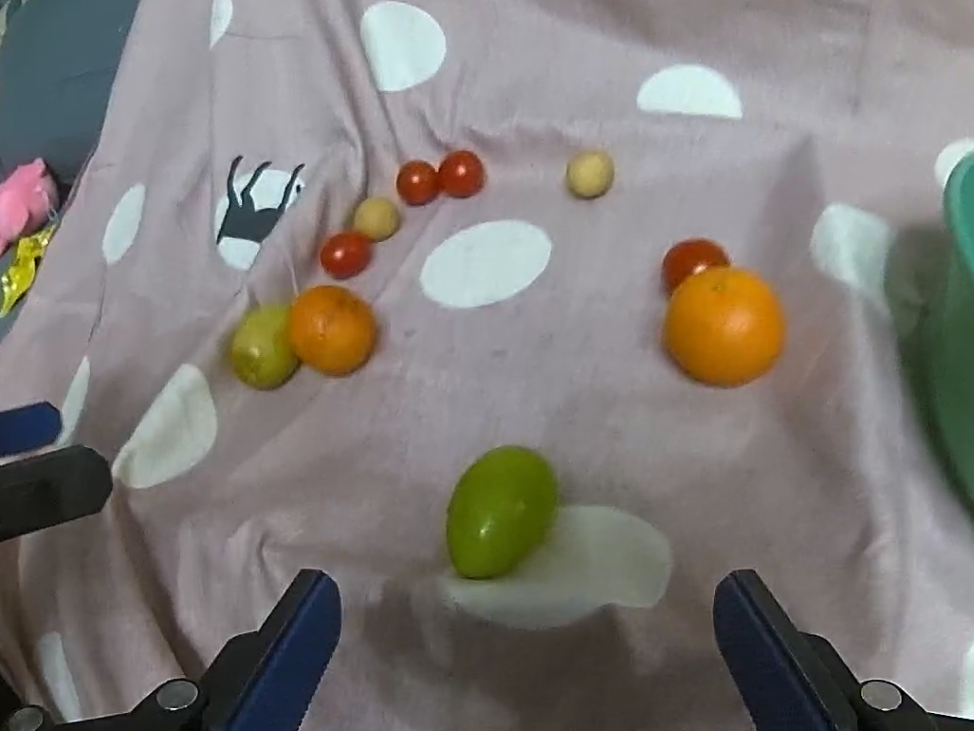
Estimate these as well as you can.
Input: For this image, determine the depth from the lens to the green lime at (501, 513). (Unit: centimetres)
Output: 17.2 cm
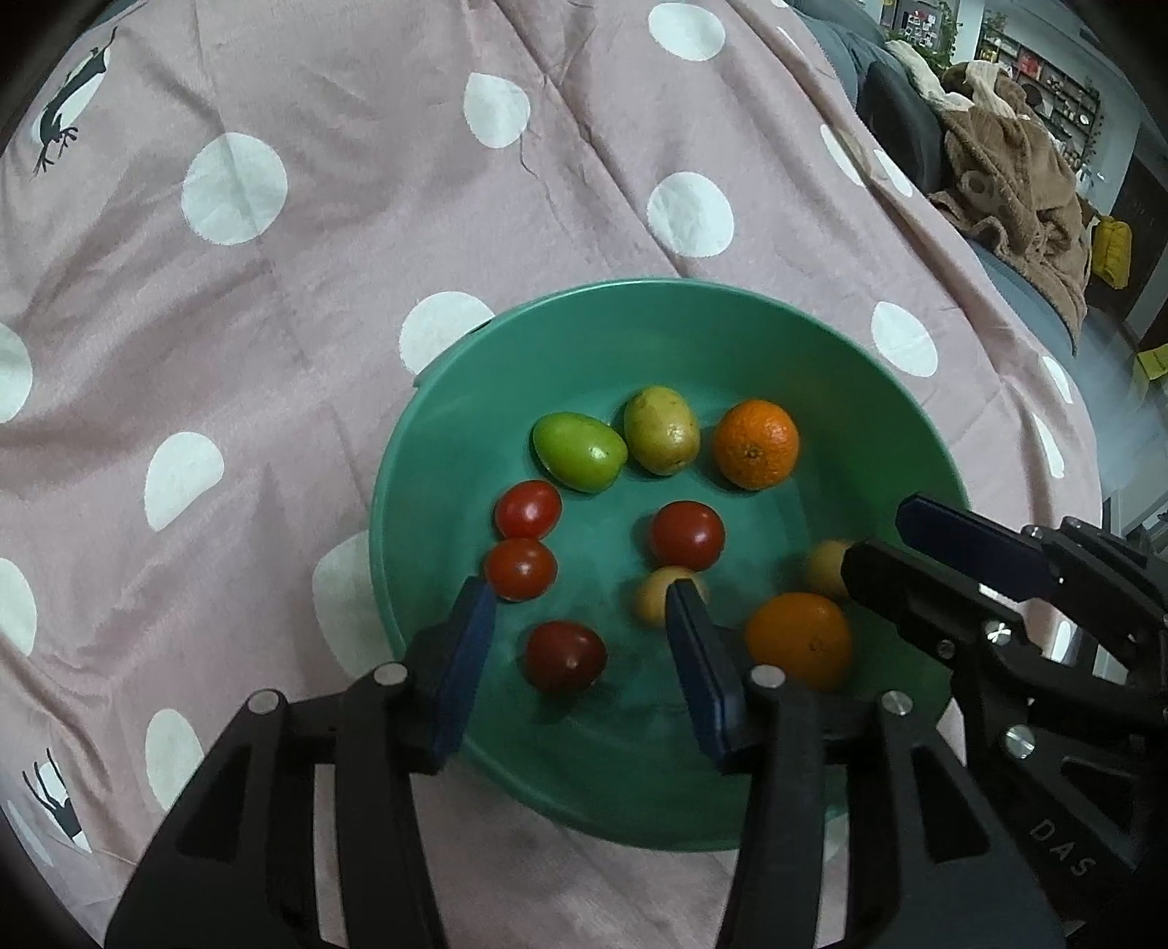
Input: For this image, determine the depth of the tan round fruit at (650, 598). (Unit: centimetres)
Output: 17.1 cm
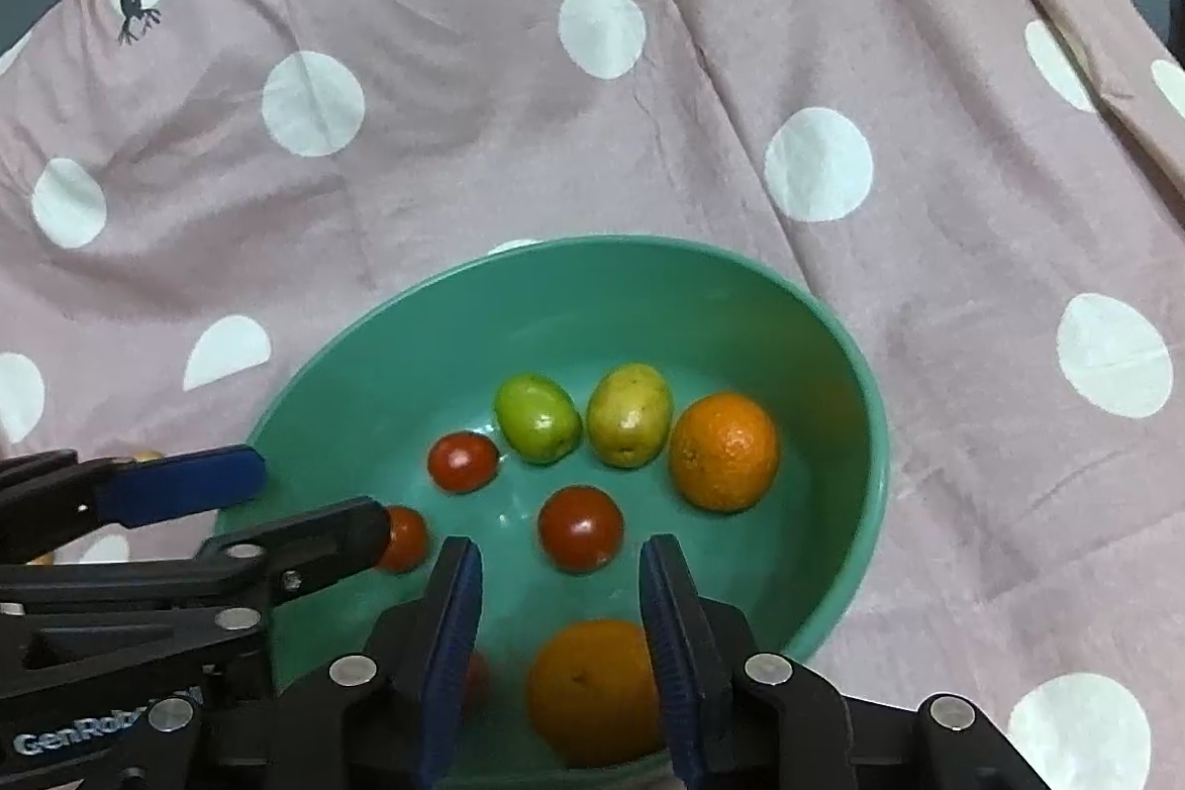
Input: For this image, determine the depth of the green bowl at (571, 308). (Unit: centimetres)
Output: 26.1 cm
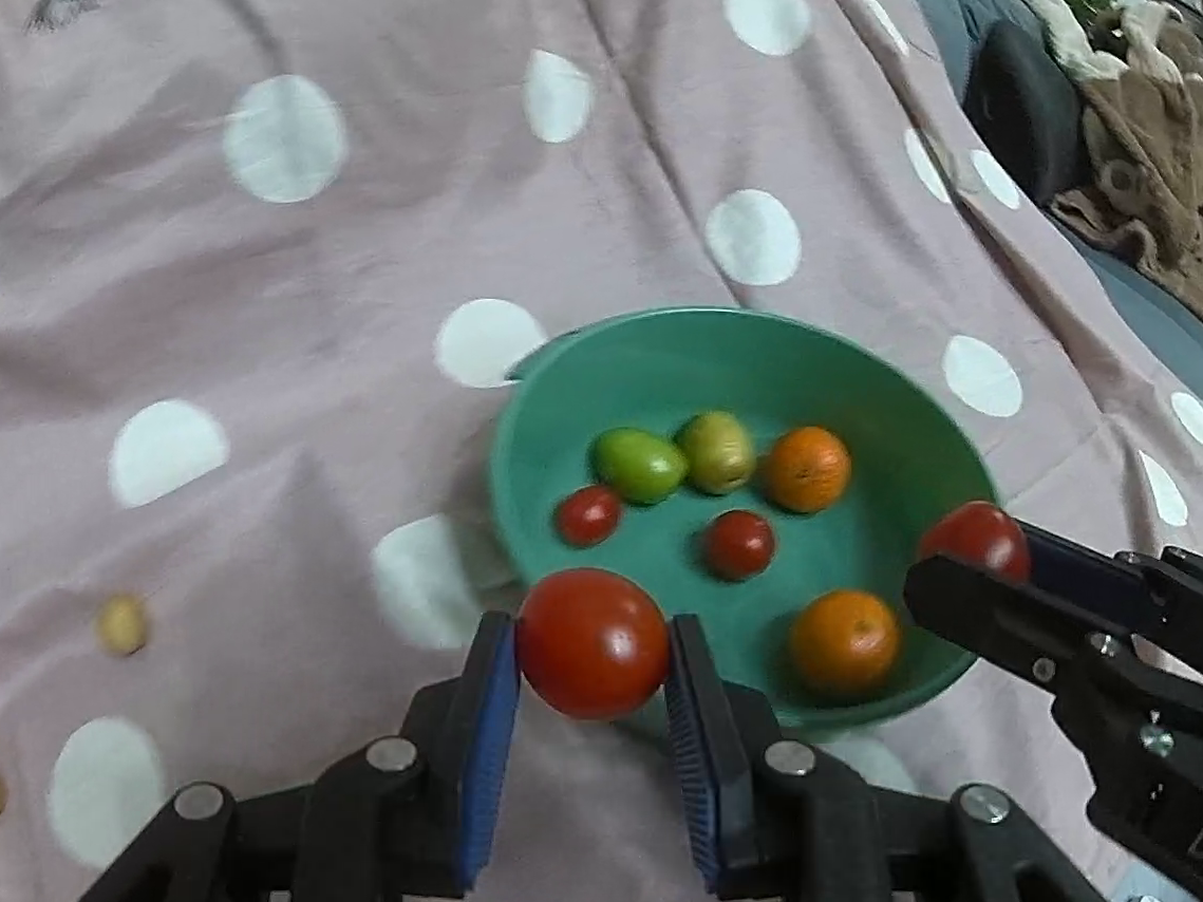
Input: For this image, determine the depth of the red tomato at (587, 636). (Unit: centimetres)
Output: 10.8 cm
